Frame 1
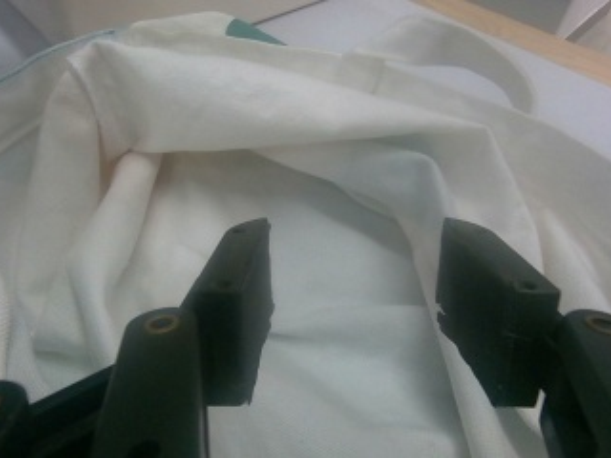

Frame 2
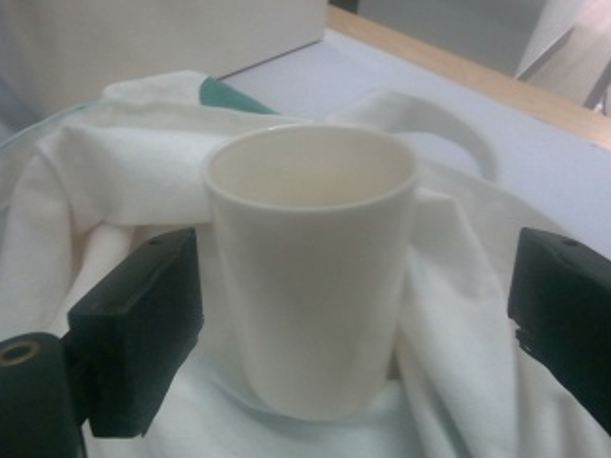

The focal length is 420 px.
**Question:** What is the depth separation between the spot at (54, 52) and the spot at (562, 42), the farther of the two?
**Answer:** ~1665mm

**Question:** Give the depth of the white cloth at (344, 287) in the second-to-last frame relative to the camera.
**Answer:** ~195mm

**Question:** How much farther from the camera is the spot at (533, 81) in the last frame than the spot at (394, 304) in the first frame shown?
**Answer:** 1512mm

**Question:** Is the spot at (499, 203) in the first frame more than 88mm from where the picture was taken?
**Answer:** yes

